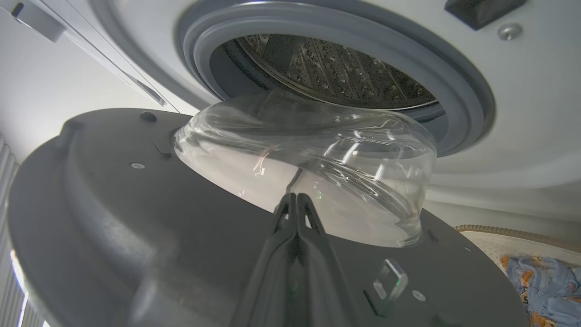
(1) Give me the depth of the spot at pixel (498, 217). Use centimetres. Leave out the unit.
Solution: 37.6
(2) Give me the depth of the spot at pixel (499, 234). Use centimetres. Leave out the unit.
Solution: 33.2
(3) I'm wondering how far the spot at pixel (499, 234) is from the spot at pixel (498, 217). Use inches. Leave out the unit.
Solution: 2.5
